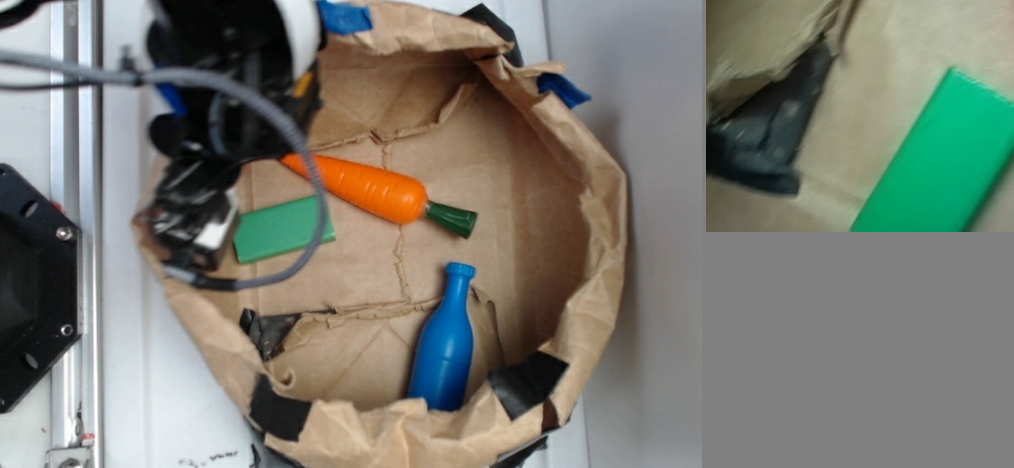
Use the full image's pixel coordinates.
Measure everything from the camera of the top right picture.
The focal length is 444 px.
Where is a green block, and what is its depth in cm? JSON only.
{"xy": [942, 175], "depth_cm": 12.9}
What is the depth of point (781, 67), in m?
0.134
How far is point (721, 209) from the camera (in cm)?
15.7
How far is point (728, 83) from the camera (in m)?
0.130
